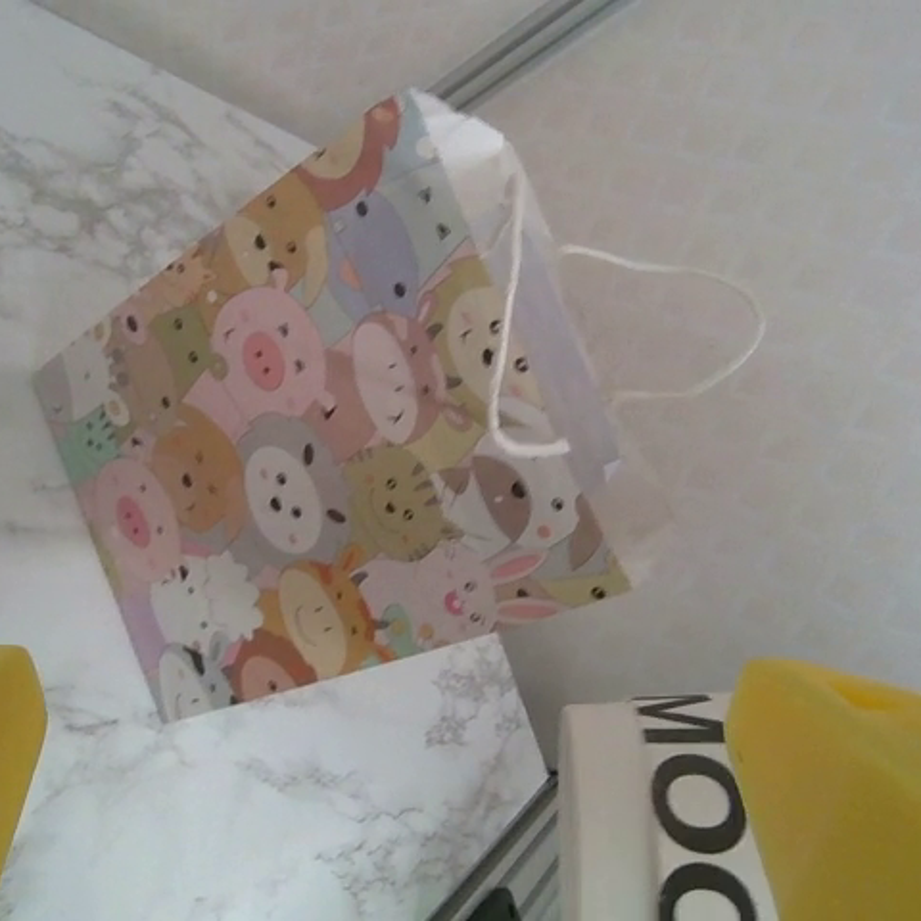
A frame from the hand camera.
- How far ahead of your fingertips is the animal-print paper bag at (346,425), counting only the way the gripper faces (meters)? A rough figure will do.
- 0.22 meters
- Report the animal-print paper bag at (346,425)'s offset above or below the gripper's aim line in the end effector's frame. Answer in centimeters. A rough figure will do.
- down 7 centimeters
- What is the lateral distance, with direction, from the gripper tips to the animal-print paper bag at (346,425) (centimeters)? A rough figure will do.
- left 2 centimeters
